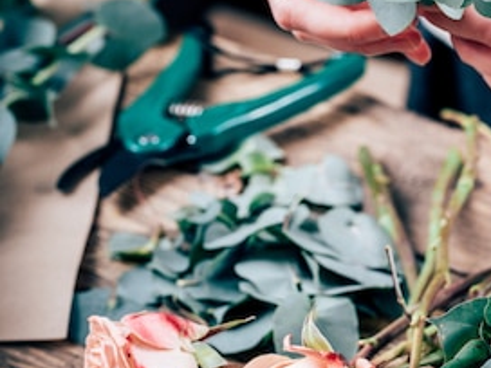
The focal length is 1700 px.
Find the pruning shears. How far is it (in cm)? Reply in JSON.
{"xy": [210, 123], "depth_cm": 92.7}
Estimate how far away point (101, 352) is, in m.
0.663
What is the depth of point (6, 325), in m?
0.807
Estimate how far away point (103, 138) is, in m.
0.941
